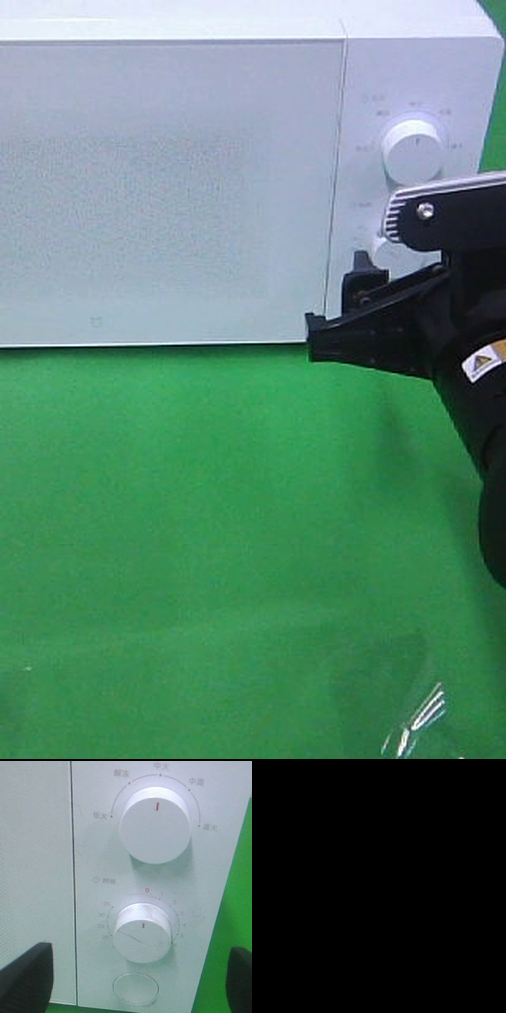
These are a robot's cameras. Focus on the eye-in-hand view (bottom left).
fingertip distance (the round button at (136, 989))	12.6 cm
